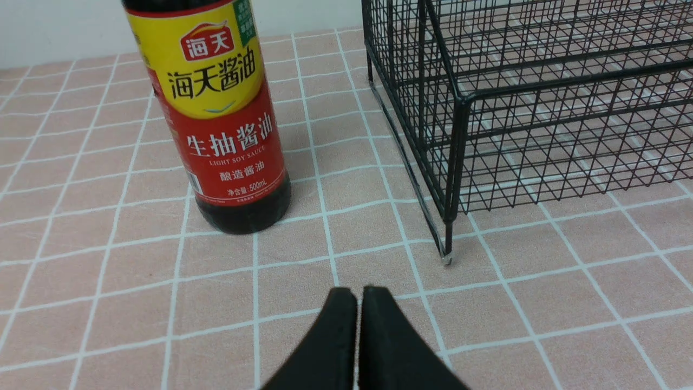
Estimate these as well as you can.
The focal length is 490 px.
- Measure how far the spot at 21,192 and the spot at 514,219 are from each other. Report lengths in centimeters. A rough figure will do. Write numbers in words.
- Forty-one centimetres.
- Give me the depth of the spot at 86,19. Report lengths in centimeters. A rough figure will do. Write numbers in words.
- Fifty-five centimetres.
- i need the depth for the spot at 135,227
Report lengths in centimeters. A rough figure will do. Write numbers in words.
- Thirty-eight centimetres.
